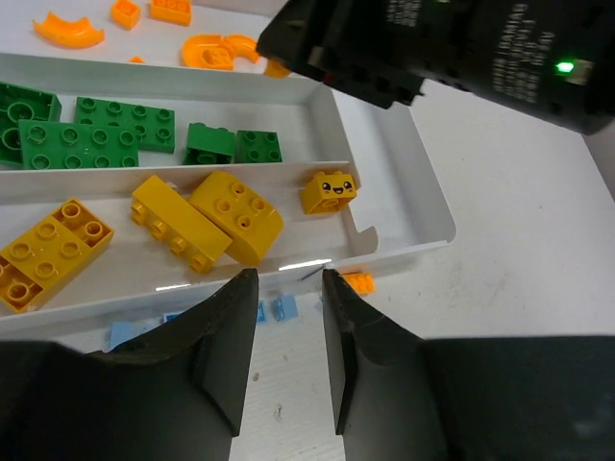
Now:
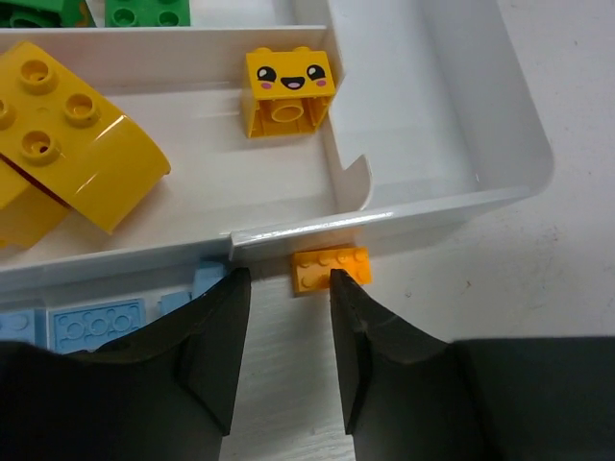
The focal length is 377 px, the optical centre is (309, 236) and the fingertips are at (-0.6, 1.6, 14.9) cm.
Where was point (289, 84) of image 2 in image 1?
[336, 191]
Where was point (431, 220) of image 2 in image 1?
[402, 258]
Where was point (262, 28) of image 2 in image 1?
[320, 162]
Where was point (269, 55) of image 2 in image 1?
[326, 177]
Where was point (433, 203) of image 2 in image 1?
[401, 250]
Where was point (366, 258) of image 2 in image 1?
[370, 279]
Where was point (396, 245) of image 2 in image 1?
[382, 272]
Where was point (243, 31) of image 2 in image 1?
[312, 164]
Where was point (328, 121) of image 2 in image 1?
[347, 206]
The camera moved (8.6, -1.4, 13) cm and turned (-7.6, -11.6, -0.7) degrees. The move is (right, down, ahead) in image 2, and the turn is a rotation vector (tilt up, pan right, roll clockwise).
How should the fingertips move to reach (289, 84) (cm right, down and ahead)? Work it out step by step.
Same point in image 1: (336, 191)
Lens distortion: small
Corrected for the turn = (336, 191) rotated by (7.6, 11.6, 0.7) degrees = (418, 137)
Parallax in x = 418 - 289 = 129 px
Pixels from centre = 418 - 309 = 109 px
Depth = (focal length × move right - pixels from centre × move ahead) / parallax = (377 × 8.6 - 109 × 13) / 129 = (3242.2 - 1417) / 129 = 1825.2 / 129 = 14.1 cm
Right of the camera = (x - centre x) × depth / focal length = (289 - 309) × 14.1 / 377 = -0.7 cm
Down from the camera = (y - centre y) × depth / focal length = (84 - 236) × 14.1 / 377 = -5.7 cm
Offset = (right, down, depth) - fingertips = (-0.7, -5.7, 14.1) - (-0.6, 1.6, 14.9) = (-0.1, -7.3, -0.8) cm
Between the fingers? no
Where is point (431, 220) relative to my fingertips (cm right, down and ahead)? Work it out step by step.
Same point in image 1: (402, 258)
Lens distortion: small
Corrected for the turn = (402, 258) rotated by (7.6, 11.6, 0.7) degrees = (489, 209)
Parallax in x = 489 - 431 = 58 px
Pixels from centre = 489 - 309 = 180 px
Depth = (focal length × move right - pixels from centre × move ahead) / parallax = (377 × 8.6 - 180 × 13) / 58 = (3242.2 - 2340) / 58 = 902.2 / 58 = 15.6 cm
Right of the camera = (x - centre x) × depth / focal length = (431 - 309) × 15.6 / 377 = 5.0 cm
Down from the camera = (y - centre y) × depth / focal length = (220 - 236) × 15.6 / 377 = -0.7 cm
Offset = (right, down, depth) - fingertips = (5.0, -0.7, 15.6) - (-0.6, 1.6, 14.9) = (5.6, -2.3, 0.7) cm
Between the fingers? no
